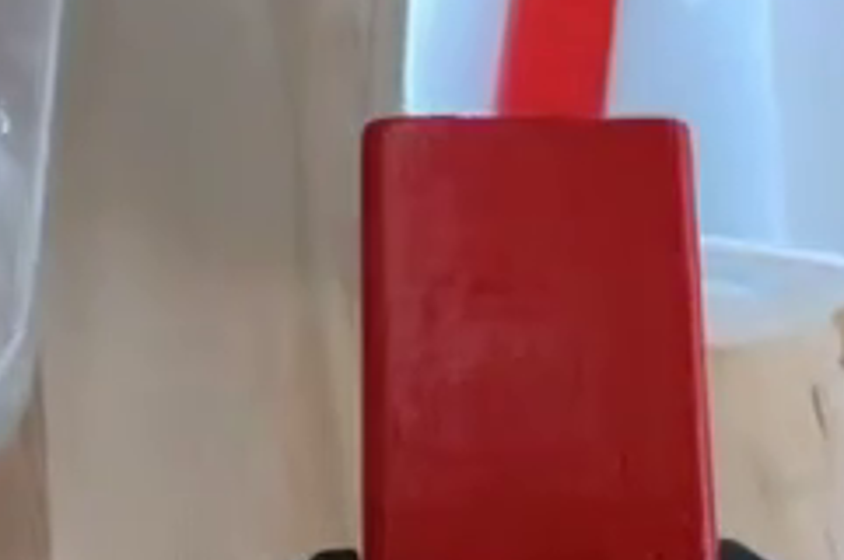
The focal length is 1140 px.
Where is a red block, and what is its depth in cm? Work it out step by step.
Position in the image: (537, 470)
Opposite edges: (365, 474), (709, 474)
Apparent span = 709 - 365 = 344 px
Actual span: about 2.9 cm
Depth = focal length * actual span / apparent span = 1140 * 2.9 / 344 = 9.6 cm
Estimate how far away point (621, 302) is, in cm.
9.7
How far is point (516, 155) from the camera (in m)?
0.100
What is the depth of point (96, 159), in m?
0.293
